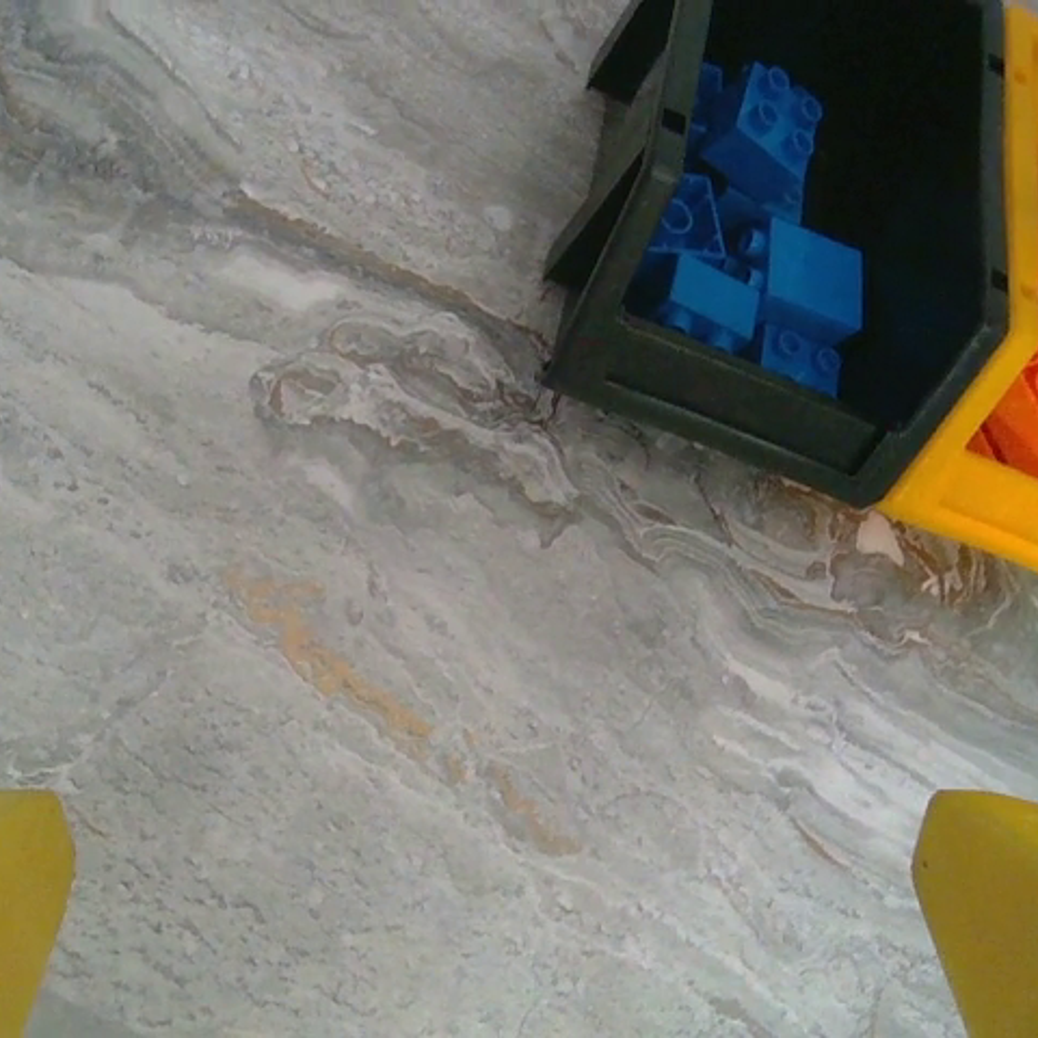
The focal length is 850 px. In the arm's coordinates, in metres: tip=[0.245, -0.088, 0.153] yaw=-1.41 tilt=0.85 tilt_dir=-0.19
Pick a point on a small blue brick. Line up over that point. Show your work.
Small blue brick: at (764, 120)
Spot straight below the gripper: (298, 825)
Gap right in the image ≈ 0.131 m
Gap up in the image ≈ 0.223 m
Image right, in the arm's axes = (cos(yaw), sin(yaw)) = (cos(-1.41), sin(-1.41)) = (0.160, -0.987)
Image up, in the arm's axes = (-sin(yaw), cos(yaw)) = (0.987, 0.160)
Move = gap right * image right + gap up * image up = 0.131 * (0.160, -0.987) + 0.223 * (0.987, 0.160) = (0.241, -0.094) m
Goal = tip + move = (0.245, -0.088) + (0.241, -0.094) = (0.486, -0.182) m
Distance to move = sqrt(0.241^2 + (-0.094)^2) = 0.259 m
Lined up before moving (within 0.02 m)? 0.259 >= 0.02, so no
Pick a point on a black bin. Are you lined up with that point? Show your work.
Black bin: at (905, 182)
Spot straight below the gripper: (298, 825)
Gap right in the image ≈ 0.188 m
Gap up in the image ≈ 0.213 m
Image right, in the arm's axes = (cos(yaw), sin(yaw)) = (cos(-1.41), sin(-1.41)) = (0.160, -0.987)
Image up, in the arm's axes = (-sin(yaw), cos(yaw)) = (0.987, 0.160)
Move = gap right * image right + gap up * image up = 0.188 * (0.160, -0.987) + 0.213 * (0.987, 0.160) = (0.240, -0.151) m
Goal = tip + move = (0.245, -0.088) + (0.240, -0.151) = (0.485, -0.239) m
Distance to move = sqrt(0.240^2 + (-0.151)^2) = 0.284 m
Lined up (within 0.02 m)? 0.284 >= 0.02, so no
